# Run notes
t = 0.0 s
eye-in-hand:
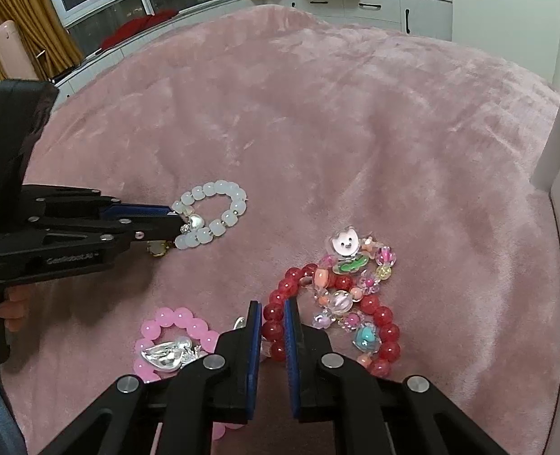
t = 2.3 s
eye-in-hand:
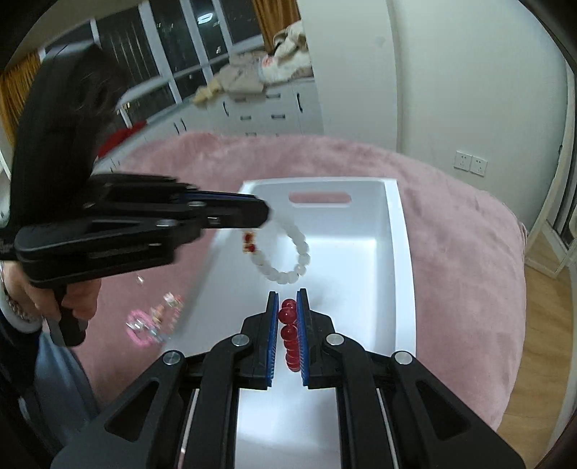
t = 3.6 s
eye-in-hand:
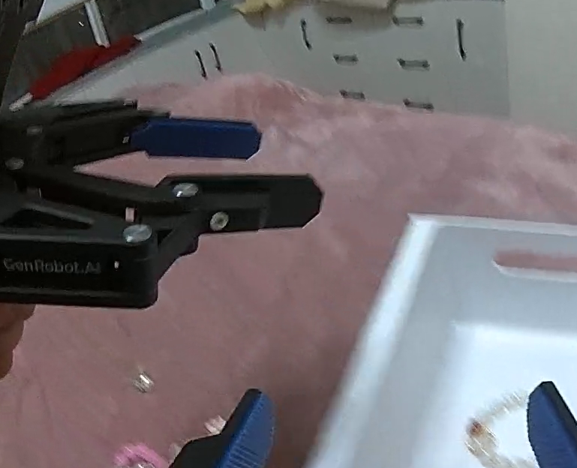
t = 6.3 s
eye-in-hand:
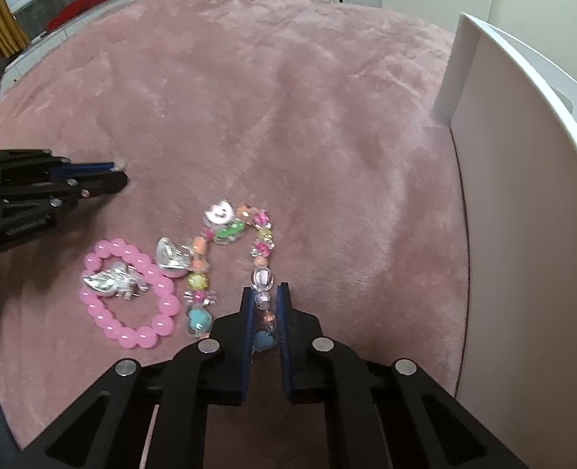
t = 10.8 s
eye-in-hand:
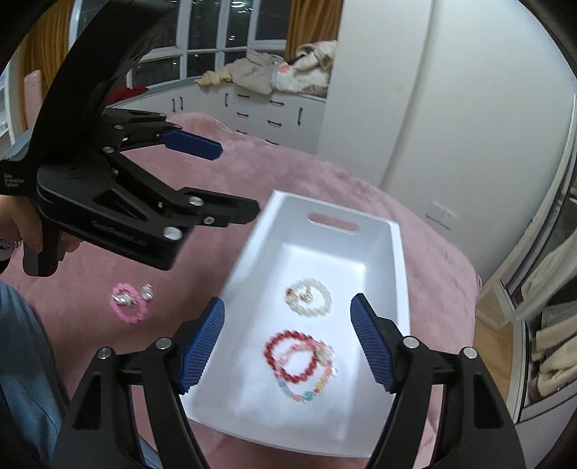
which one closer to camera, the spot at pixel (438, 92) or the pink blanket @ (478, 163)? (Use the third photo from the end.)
the pink blanket @ (478, 163)
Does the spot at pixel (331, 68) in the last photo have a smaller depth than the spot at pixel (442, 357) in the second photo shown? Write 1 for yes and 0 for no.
0
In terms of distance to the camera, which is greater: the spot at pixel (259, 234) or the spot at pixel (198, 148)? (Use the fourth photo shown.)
the spot at pixel (198, 148)
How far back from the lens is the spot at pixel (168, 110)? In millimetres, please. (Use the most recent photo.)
1503 mm
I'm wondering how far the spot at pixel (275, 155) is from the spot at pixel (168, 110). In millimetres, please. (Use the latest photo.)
1656 mm
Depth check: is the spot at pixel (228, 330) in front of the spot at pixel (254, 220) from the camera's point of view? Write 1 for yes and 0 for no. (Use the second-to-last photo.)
1
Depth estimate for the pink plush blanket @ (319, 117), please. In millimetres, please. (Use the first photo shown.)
224 mm
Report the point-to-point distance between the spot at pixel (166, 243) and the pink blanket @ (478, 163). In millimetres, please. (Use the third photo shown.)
435 mm
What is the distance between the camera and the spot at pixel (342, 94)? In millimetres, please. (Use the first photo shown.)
240 mm
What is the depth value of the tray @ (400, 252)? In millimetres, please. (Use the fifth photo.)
249 mm
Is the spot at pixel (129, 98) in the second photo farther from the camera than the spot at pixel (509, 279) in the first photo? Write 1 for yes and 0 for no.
1
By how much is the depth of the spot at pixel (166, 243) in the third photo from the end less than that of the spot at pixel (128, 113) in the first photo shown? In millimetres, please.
187 mm
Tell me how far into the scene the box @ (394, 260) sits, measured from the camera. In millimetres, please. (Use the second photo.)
159 mm
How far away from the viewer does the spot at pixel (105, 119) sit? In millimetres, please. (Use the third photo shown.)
176 mm
